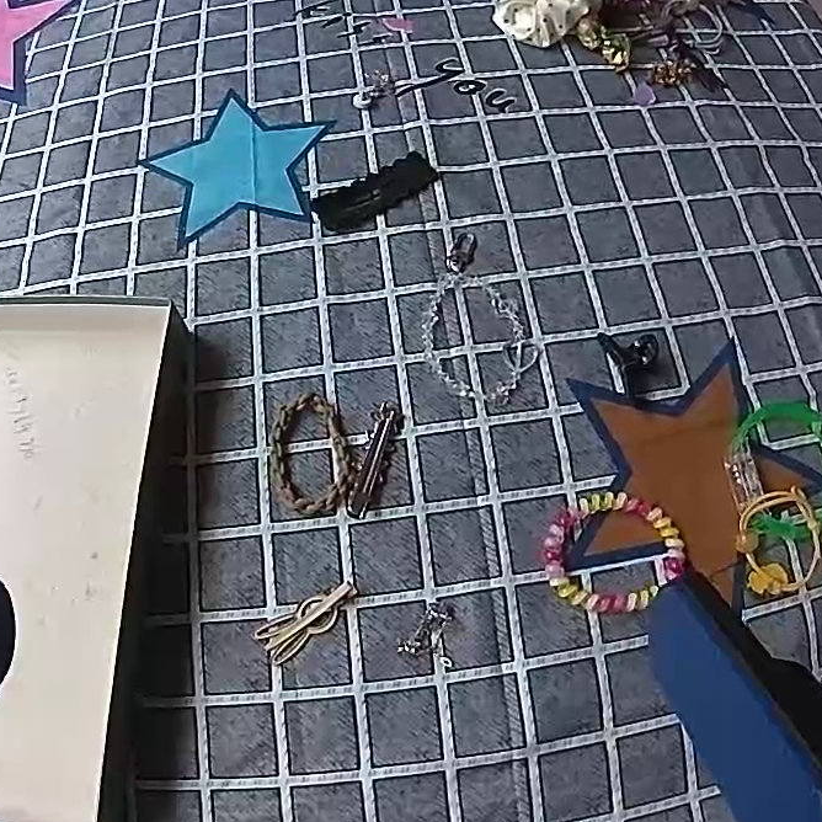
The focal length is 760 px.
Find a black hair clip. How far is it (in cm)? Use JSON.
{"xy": [375, 192], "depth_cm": 47.0}
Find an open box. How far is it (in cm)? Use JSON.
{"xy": [25, 479], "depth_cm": 40.8}
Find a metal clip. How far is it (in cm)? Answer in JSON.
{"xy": [378, 460], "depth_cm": 38.8}
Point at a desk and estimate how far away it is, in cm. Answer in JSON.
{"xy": [689, 257], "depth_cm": 42.9}
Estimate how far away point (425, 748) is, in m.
0.33
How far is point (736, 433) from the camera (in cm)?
37.4
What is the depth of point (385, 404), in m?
0.41
